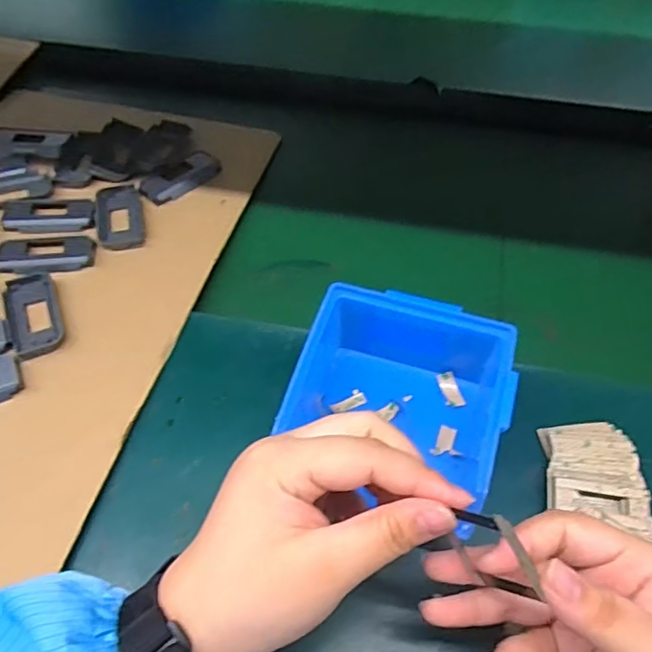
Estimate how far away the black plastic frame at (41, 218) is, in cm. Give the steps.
Opposite edges: (1, 216), (94, 216)
Real size: about 7.7 cm
Apparent size = 94 - 1 = 93 px
Focal length: about 570 px
Depth = focal length * real size / apparent size = 570 * 7.7 / 93 = 47.2 cm
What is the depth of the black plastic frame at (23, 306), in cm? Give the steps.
Opposite edges: (25, 277), (42, 355)
Real size: about 5.9 cm
Apparent size = sqrt((42 - 25)^2 + (355 - 277)^2) = 80 px
Depth = focal length * real size / apparent size = 570 * 5.9 / 80 = 42.0 cm
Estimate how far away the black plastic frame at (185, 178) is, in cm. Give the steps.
Opposite edges: (143, 196), (218, 160)
Real size: about 7.5 cm
Apparent size = sqrt((218 - 143)^2 + (196 - 160)^2) = 83 px
Depth = focal length * real size / apparent size = 570 * 7.5 / 83 = 51.5 cm
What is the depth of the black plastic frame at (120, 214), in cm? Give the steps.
Opposite edges: (120, 185), (120, 250)
Real size: about 5.4 cm
Apparent size = 250 - 185 = 65 px
Depth = focal length * real size / apparent size = 570 * 5.4 / 65 = 47.4 cm
